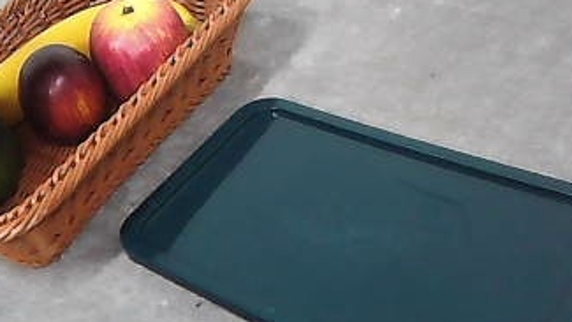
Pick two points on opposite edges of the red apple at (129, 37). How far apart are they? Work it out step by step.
Real size ≈ 6.6 cm
Endpoints: (99, 68), (168, 0)
Size in the image = √((168 - 99)² + (68 - 0)²) = 97 px
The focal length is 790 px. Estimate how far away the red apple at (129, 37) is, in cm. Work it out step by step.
Depth = focal length × real size / size in the image = 790 × 6.6 / 97 = 53.8 cm
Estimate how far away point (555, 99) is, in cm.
50.7
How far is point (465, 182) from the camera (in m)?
0.471
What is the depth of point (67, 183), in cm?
46.2
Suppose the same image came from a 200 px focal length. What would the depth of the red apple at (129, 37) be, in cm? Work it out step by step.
Depth = focal length × real size / size in the image = 200 × 6.6 / 97 = 13.6 cm
